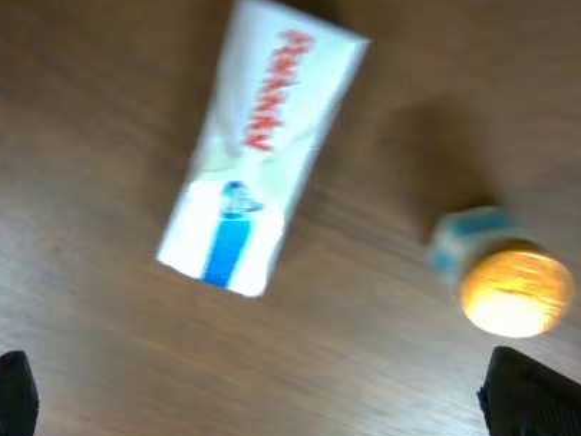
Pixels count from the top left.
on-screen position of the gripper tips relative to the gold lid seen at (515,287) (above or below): below
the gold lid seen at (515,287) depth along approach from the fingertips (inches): 3.2
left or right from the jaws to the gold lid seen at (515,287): right
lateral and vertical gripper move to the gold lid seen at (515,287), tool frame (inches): right by 3.9; down by 1.4
